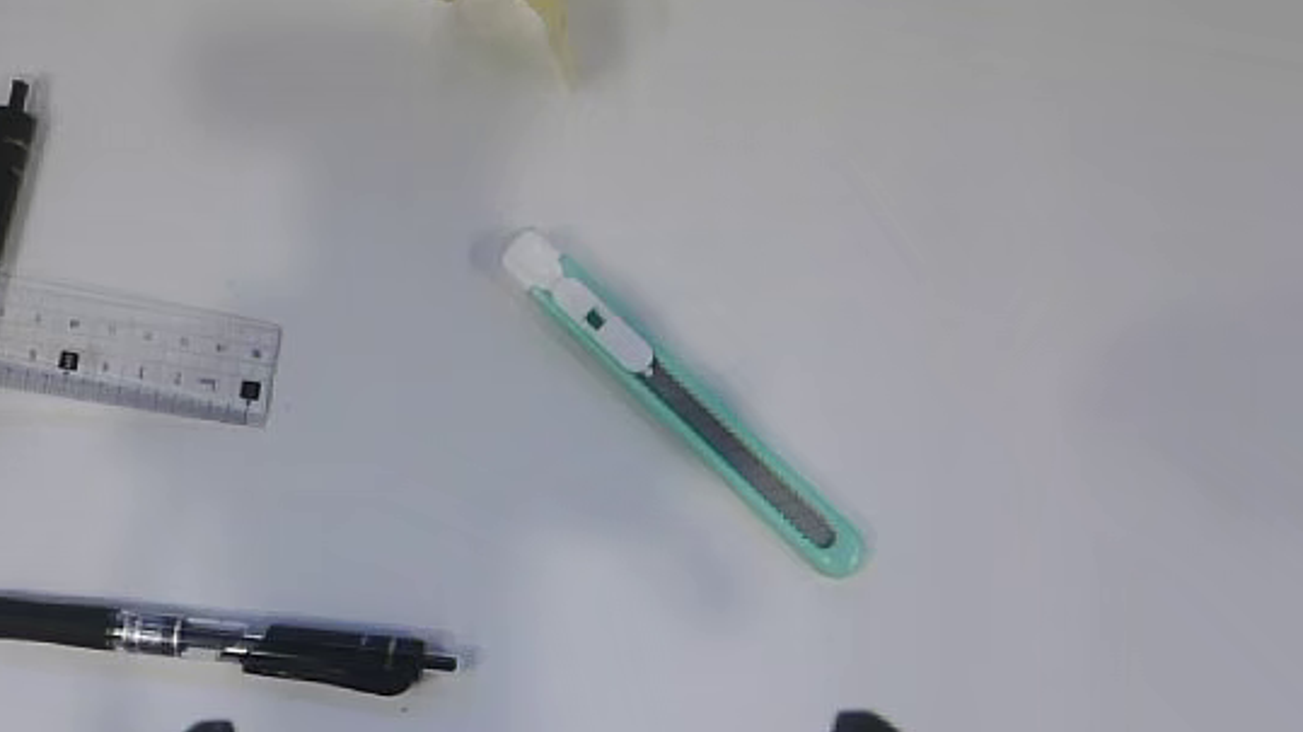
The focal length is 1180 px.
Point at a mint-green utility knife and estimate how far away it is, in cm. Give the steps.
Pixel: (559, 283)
Edges: (512, 241), (857, 569)
Size in the image = sqrt((857 - 512)^2 + (569 - 241)^2) = 476 px
Real size ≈ 12.8 cm
Depth = focal length * real size / size in the image = 1180 * 12.8 / 476 = 31.7 cm
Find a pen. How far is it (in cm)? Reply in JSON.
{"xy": [371, 663], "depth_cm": 31.8}
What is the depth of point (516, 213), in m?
0.34
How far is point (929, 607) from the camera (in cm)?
32.2
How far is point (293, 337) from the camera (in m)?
0.34
